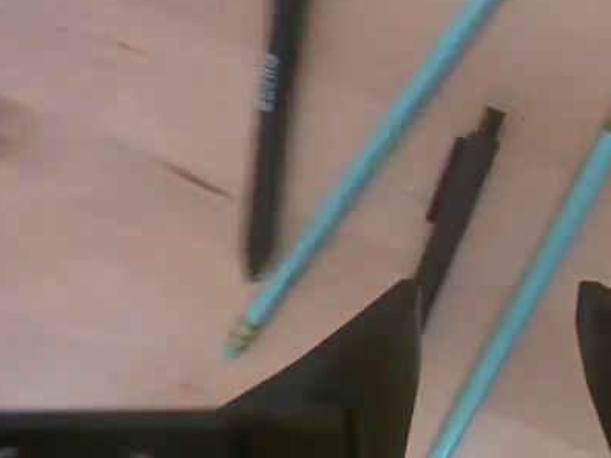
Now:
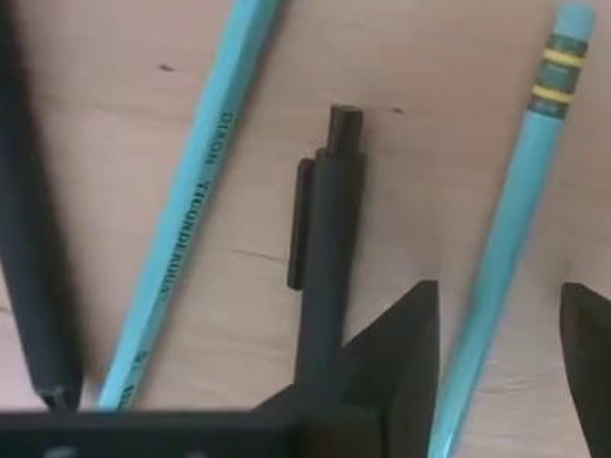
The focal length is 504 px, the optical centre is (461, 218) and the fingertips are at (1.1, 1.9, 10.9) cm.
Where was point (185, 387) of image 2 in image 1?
[330, 278]
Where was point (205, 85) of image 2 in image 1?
[412, 77]
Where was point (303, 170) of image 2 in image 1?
[456, 144]
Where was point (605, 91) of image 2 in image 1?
out of view
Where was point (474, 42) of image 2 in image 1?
[579, 81]
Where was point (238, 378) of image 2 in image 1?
[369, 277]
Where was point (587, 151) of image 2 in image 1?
out of view
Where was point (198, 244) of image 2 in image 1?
[371, 182]
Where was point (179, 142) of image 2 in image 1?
[383, 112]
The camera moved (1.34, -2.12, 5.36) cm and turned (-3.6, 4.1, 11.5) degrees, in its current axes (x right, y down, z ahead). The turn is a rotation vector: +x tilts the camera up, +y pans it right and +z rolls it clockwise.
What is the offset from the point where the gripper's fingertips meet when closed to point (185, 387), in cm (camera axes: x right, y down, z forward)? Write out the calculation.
Same point in image 1: (330, 278)
Lens distortion: small
Corrected for the turn = (330, 278) rotated by (3.6, -4.1, -11.5) degrees = (304, 276)
Disparity in x = 304 − 185 = 119 px
Pixels from centre = 304 − 461 = -157 px
Depth = (focal length × move right − pixels from centre × move ahead) ÷ disparity = (504 × 1.34 − (-157) × 5.36) ÷ 119 = (675.36 − (-841.52)) ÷ 119 = 1516.88 ÷ 119 = 12.7 cm
Right of the camera = (x − centre x) × depth ÷ focal length = (185 − 461) × 12.7 ÷ 504 = -7.0 cm
Down from the camera = (y − centre y) × depth ÷ focal length = (387 − 218) × 12.7 ÷ 504 = 4.3 cm
Offset = (right, down, depth) − fingertips = (-7.0, 4.3, 12.7) − (1.1, 1.9, 10.9) = (-8.1, 2.4, 1.8) cm
Would closing now pinch that exact spot? no
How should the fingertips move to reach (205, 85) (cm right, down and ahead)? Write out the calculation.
Same point in image 1: (412, 77)
Lens distortion: small
Corrected for the turn = (412, 77) rotated by (3.6, -4.1, -11.5) degrees = (343, 57)
Disparity in x = 343 − 205 = 138 px
Pixels from centre = 343 − 461 = -118 px
Depth = (focal length × move right − pixels from centre × move ahead) ÷ disparity = (504 × 1.34 − (-118) × 5.36) ÷ 138 = (675.36 − (-632.48)) ÷ 138 = 1307.84 ÷ 138 = 9.5 cm
Right of the camera = (x − centre x) × depth ÷ focal length = (205 − 461) × 9.5 ÷ 504 = -4.8 cm
Down from the camera = (y − centre y) × depth ÷ focal length = (85 − 218) × 9.5 ÷ 504 = -2.5 cm
Offset = (right, down, depth) − fingertips = (-4.8, -2.5, 9.5) − (1.1, 1.9, 10.9) = (-5.9, -4.4, -1.4) cm
Would closing now pinch that exact spot? no
